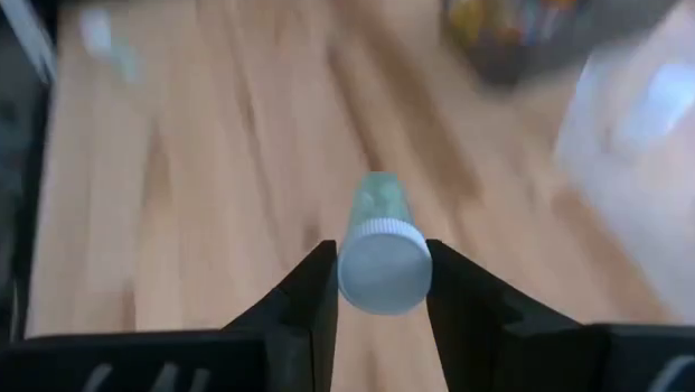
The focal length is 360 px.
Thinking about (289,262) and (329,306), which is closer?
(329,306)

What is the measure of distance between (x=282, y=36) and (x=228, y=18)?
0.084m

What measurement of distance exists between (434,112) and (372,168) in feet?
0.278

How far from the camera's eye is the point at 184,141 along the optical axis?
37.1 centimetres

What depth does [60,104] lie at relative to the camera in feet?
1.374

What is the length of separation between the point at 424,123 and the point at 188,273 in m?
0.250

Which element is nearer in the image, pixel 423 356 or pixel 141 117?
pixel 423 356

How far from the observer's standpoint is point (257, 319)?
6.1 cm

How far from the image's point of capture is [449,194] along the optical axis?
1.014 feet

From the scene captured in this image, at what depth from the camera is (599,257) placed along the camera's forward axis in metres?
0.272

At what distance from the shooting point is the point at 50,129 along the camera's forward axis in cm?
40.4

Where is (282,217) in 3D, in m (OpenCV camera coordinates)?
(-0.057, 0.019, 0.319)

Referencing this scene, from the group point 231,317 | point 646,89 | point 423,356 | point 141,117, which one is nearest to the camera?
point 423,356

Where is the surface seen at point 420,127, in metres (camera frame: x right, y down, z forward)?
(0.069, -0.065, 0.342)

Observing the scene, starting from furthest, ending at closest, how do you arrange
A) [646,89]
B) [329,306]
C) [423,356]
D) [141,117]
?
1. [141,117]
2. [646,89]
3. [423,356]
4. [329,306]

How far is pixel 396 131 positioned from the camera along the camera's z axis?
0.343 metres

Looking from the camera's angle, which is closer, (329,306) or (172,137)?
(329,306)

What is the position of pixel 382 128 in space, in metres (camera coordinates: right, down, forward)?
(0.033, -0.065, 0.347)

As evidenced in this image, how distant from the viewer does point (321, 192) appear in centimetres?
32.5

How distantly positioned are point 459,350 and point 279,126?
319 mm

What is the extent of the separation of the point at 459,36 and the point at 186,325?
0.369 metres

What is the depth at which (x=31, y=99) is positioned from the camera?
0.429 metres

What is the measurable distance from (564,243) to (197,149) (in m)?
0.342
